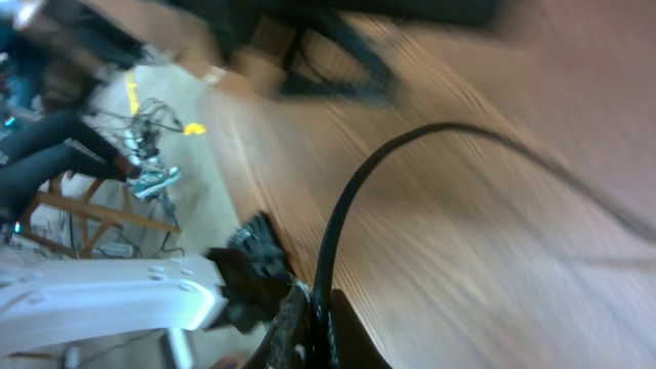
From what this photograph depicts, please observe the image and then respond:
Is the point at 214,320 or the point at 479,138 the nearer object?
the point at 214,320

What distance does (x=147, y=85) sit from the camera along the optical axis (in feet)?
8.714

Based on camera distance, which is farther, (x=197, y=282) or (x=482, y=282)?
(x=482, y=282)

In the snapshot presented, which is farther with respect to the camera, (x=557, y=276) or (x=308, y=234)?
(x=308, y=234)

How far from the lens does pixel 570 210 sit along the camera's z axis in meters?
0.353

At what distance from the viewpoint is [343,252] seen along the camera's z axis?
1.556 feet

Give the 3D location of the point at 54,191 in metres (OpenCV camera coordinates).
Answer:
(-1.299, 0.039, 1.583)

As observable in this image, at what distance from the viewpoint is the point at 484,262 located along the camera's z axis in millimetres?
380

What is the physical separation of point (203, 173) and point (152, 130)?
77.2 centimetres

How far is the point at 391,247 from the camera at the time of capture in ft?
1.446

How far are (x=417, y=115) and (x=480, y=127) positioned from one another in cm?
8.9

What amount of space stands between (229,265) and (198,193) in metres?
1.710

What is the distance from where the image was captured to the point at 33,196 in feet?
4.770

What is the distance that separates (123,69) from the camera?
9.682 ft

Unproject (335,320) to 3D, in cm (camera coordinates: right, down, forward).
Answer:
(0.2, 3.0, 7.3)

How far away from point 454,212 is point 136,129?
2.632 meters

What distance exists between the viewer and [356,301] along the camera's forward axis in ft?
1.451
